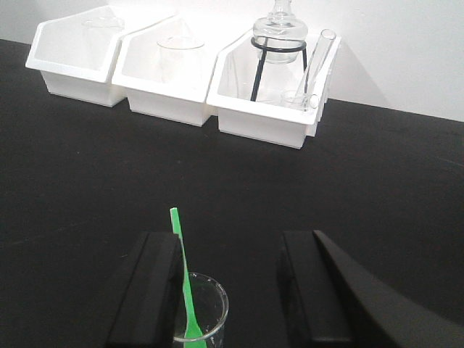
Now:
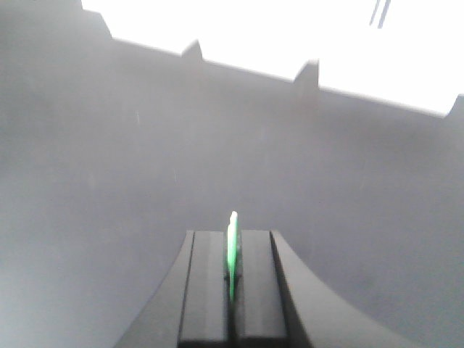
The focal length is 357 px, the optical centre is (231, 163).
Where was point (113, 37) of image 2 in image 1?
[50, 91]
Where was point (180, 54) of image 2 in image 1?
[110, 105]
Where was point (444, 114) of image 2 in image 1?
[299, 147]
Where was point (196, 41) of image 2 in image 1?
[125, 98]
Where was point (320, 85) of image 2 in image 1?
[220, 129]
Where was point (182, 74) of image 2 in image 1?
[113, 120]
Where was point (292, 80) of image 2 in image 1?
[200, 125]
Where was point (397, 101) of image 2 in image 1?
[271, 138]
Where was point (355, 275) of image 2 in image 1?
[243, 239]
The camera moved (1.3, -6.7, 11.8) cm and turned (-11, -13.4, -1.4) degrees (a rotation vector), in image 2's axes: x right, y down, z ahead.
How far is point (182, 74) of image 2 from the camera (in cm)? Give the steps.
In image 1: (113, 120)
Lens distortion: small
Without the rotation = (113, 120) rotated by (11, 13.4, 1.4) degrees = (200, 50)
Disparity in y = 50 - 74 = -24 px
Pixels from centre = 50 - 163 = -113 px
Depth = (focal length · move down - pixels from centre · move ahead) / disparity = (357 · (-6.7) - (-113) · 11.8) / (-24) = (-2391.9 - (-1333.4)) / (-24) = -1058.5 / (-24) = 44.1 cm
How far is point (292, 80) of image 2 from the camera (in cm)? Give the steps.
In image 1: (200, 125)
Lens distortion: small
Without the rotation = (200, 125) rotated by (11, 13.4, 1.4) degrees = (287, 53)
Disparity in y = 53 - 80 = -27 px
Pixels from centre = 53 - 163 = -110 px
Depth = (focal length · move down - pixels from centre · move ahead) / disparity = (357 · (-6.7) - (-110) · 11.8) / (-27) = (-2391.9 - (-1298)) / (-27) = -1093.9 / (-27) = 40.5 cm
